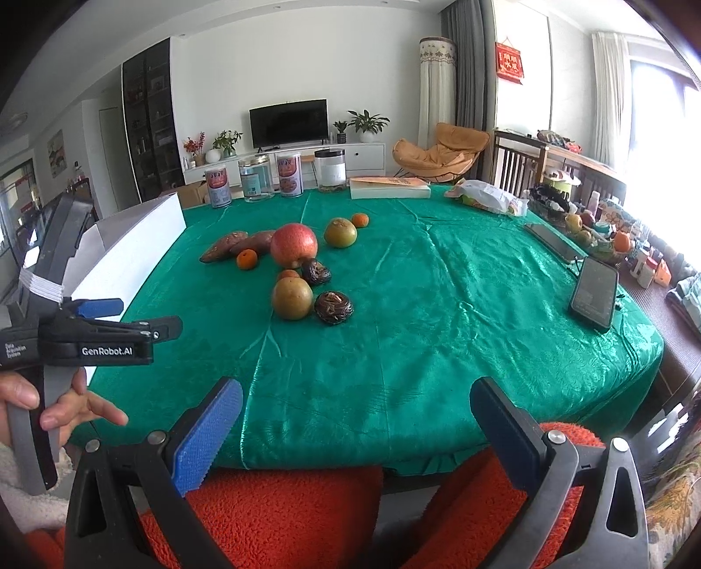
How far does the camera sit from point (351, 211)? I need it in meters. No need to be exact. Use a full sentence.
In this image, the depth of point (351, 211) is roughly 0.57 m.
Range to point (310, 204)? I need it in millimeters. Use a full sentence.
Point (310, 204) lies at roughly 630 mm from the camera.
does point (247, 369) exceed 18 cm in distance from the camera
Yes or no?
yes
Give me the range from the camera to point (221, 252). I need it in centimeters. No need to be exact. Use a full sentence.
From the viewpoint of this photo, point (221, 252) is 41 cm away.
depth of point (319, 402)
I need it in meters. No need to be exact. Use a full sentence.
Along the camera's viewing axis, point (319, 402) is 0.22 m out.
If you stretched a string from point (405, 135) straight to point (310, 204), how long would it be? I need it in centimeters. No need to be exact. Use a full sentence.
A straight line from point (405, 135) to point (310, 204) would be 271 cm long.
